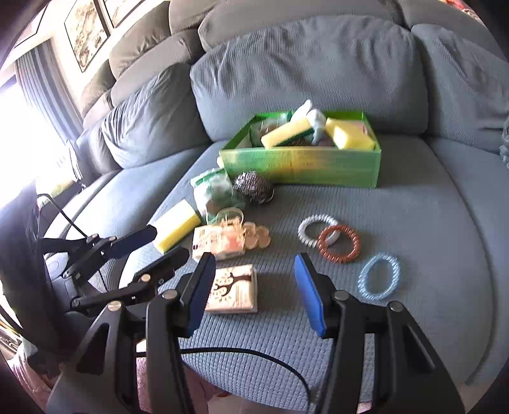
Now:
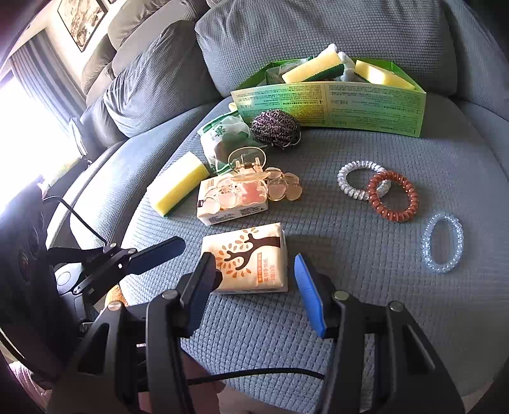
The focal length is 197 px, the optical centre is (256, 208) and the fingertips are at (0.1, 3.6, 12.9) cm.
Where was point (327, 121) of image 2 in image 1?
[296, 179]
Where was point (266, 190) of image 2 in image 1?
[243, 241]
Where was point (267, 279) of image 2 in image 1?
[242, 303]
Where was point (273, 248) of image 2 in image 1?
[247, 283]
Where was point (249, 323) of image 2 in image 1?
[231, 334]
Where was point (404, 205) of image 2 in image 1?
[348, 250]
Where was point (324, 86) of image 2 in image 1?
[293, 152]
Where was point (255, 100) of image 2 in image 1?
[238, 160]
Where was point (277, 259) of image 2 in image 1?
[249, 290]
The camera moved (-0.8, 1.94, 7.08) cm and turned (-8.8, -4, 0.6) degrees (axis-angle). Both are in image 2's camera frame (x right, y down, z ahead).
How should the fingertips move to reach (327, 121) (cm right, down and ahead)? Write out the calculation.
In image 1: (296, 179)
Lens distortion: too large to triangulate
Depth by eye ≈ 23.7 cm
Right of the camera ≈ 9.7 cm
Down from the camera ≈ -11.8 cm
From the fingertips = (right, down, depth) − fingertips = (9.7, -11.8, 23.7) − (0.1, 3.6, 12.9) = (9.6, -15.4, 10.8) cm
Is that point where the fingertips would close? no
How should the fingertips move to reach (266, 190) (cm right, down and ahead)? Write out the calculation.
In image 1: (243, 241)
Lens distortion: small
With the camera's turn undone = (243, 241) rotated by (8.8, 4, -0.6) degrees = (257, 210)
Disparity in y = 210 − 190 = 20 px
Pixels from centre = 210 − 208 = 2 px
Depth = (focal length × move down − pixels from centre × move ahead) ÷ disparity = (197 × 1.94 − 2 × 7.08) ÷ 20 = (382.18 − 14.16) ÷ 20 = 368.02 ÷ 20 = 18.4 cm
Right of the camera = (x − centre x) × depth ÷ focal length = (266 − 256) × 18.4 ÷ 197 = 0.9 cm
Down from the camera = (y − centre y) × depth ÷ focal length = (190 − 208) × 18.4 ÷ 197 = -1.7 cm
From the fingertips = (right, down, depth) − fingertips = (0.9, -1.7, 18.4) − (0.1, 3.6, 12.9) = (0.8, -5.3, 5.5) cm
Is that point where the fingertips would close? no
